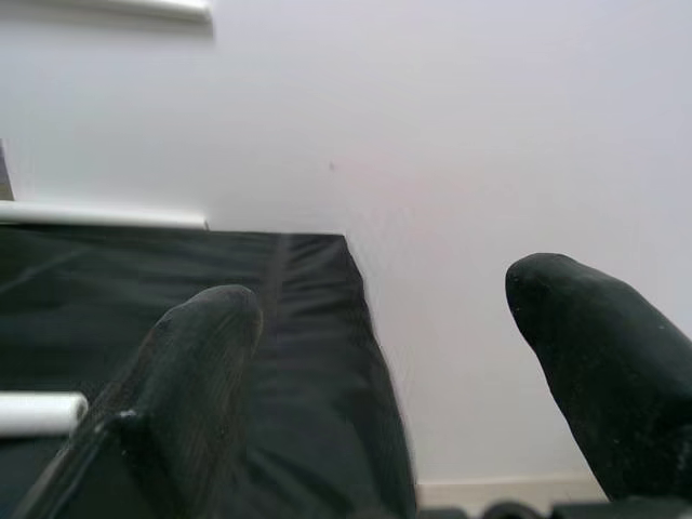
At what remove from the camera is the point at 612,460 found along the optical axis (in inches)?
2.69

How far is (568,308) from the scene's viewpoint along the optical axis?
82 millimetres

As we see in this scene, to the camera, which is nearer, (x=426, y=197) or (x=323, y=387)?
(x=323, y=387)

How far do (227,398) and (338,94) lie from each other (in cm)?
68.3

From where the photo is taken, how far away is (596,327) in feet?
0.243

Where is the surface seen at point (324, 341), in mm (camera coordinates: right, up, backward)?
(-18, -85, -420)

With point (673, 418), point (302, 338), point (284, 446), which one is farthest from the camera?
point (302, 338)

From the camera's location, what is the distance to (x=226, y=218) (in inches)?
29.99

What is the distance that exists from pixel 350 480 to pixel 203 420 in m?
0.223

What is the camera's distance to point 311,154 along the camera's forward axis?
2.392ft

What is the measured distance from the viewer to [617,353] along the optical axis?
68mm

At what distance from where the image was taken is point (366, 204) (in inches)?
30.01

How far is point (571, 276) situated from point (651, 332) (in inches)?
0.84

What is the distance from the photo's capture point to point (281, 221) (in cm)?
76.6

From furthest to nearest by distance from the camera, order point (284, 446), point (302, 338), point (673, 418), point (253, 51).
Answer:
point (253, 51) > point (302, 338) > point (284, 446) > point (673, 418)

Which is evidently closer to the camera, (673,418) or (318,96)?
(673,418)

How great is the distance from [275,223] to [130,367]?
70.9 cm

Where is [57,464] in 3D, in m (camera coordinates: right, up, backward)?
(-0.035, -0.026, -0.054)

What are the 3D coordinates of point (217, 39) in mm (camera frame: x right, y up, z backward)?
(-194, 328, -669)

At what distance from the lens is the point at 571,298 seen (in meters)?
0.082

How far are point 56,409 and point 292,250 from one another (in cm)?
44.7

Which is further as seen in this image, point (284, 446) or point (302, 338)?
point (302, 338)

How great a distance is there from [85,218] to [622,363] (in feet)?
2.662
